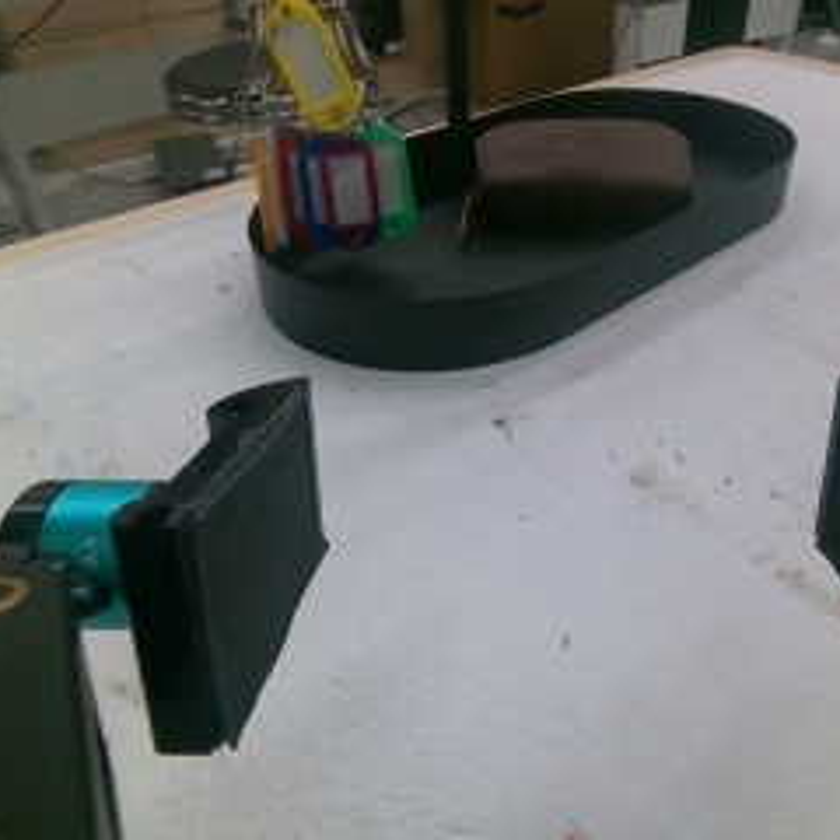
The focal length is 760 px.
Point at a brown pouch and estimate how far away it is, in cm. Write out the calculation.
Position in the image: (589, 173)
Opposite edges: (481, 181), (690, 167)
Apparent size = √((690 - 481)² + (181 - 167)²) = 209 px
Actual size ≈ 10.0 cm
Distance from the camera = focal length × actual size / apparent size = 760 × 10.0 / 209 = 36.4 cm
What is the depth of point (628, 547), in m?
0.208
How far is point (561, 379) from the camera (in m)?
0.271
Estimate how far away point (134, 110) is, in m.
1.624
